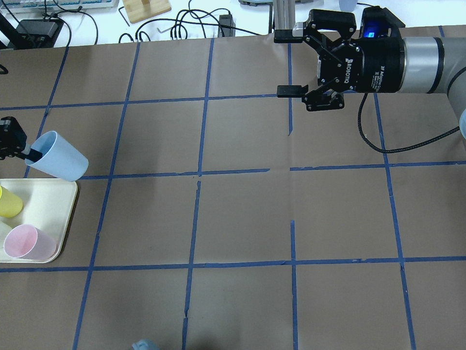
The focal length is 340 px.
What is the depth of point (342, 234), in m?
0.803
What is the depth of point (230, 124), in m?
0.950
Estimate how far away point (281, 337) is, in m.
0.720
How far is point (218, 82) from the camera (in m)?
1.011
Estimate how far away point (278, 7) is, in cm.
95.8
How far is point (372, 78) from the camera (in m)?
0.452
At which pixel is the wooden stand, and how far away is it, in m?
(136, 10), 1.260 m
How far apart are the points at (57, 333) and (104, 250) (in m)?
0.193
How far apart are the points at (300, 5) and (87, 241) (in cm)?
103.0
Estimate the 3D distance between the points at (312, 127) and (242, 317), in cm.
51.3
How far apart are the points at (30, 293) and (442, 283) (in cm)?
94.2
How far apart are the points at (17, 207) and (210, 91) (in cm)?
58.7
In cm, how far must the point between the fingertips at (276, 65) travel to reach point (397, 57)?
16.5
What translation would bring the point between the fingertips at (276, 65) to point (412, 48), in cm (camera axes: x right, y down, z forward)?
17.8, -0.8, -4.5
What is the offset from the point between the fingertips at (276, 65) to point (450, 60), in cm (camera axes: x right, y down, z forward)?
22.5, 0.9, -4.9
